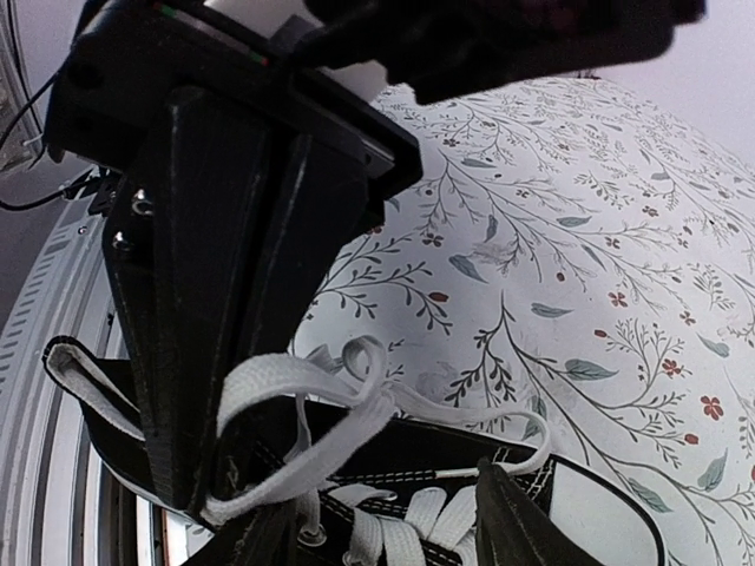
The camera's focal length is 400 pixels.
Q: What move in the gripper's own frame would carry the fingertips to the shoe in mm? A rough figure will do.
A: 1 right; 25 down; 16 forward
